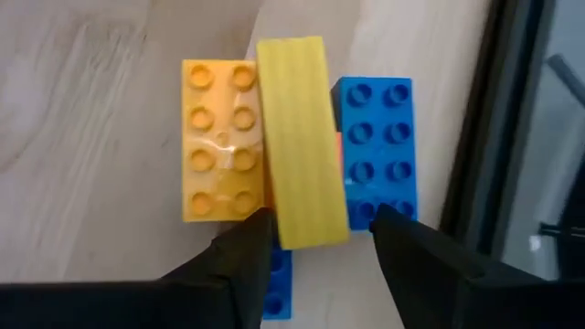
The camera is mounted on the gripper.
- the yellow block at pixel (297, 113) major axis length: 70 mm
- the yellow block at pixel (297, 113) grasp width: 23 mm
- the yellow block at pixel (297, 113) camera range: 99 mm
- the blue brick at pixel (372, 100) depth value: 120 mm
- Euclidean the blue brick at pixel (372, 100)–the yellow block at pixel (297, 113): 39 mm
